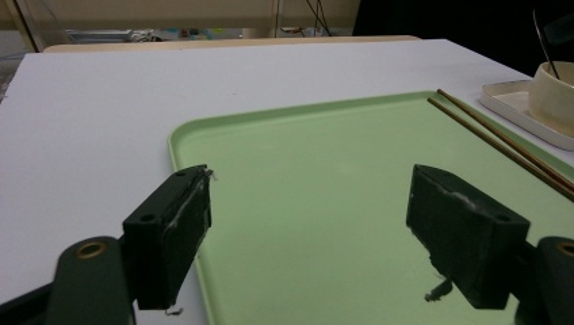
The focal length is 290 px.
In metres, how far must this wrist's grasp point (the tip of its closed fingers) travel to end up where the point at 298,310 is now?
0.099

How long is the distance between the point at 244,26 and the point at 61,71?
1.334 meters

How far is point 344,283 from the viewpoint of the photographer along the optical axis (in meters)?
0.189

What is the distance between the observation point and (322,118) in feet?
1.114

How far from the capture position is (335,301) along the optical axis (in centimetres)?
17.9

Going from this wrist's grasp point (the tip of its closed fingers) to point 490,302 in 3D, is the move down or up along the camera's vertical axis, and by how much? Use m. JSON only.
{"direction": "down", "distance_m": 0.026}

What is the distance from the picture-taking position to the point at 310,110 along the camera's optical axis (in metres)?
0.342

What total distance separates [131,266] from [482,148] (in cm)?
37.4

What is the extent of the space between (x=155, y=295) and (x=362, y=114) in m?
0.327

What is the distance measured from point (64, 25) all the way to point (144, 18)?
34.8cm

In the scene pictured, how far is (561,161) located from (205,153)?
0.366m

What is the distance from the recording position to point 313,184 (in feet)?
0.836

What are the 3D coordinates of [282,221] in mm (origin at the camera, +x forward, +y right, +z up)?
(221, -4, -44)

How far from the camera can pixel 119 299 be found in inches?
1.87

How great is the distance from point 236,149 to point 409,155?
17.8cm

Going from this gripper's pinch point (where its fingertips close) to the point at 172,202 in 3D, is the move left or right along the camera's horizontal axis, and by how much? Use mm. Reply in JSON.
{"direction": "left", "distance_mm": 38}

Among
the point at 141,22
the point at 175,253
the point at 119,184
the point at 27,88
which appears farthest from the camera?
the point at 141,22

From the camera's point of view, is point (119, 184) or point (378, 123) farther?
point (378, 123)

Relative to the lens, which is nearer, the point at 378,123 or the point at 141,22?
the point at 378,123

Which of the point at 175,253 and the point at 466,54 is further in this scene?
the point at 466,54

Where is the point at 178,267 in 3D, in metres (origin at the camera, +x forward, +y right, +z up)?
(0.073, -0.027, -0.026)

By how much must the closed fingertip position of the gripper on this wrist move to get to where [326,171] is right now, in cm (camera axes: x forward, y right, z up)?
(15.7, 2.7, 0.0)

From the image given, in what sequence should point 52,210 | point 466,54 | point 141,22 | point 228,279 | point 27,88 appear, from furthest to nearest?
point 141,22
point 466,54
point 27,88
point 52,210
point 228,279

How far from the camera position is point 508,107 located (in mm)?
389

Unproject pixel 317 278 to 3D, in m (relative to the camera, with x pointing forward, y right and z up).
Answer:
(0.189, 0.020, -0.075)

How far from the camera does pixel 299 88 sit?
1.305ft

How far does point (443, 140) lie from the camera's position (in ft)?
1.105
